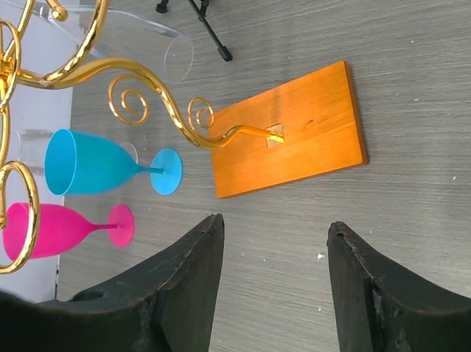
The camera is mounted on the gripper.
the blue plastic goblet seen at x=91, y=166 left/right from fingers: 23.1 centimetres to the left
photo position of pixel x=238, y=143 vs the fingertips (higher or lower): higher
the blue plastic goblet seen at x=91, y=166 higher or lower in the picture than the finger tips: higher
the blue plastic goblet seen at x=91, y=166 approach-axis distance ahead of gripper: 22.6 centimetres
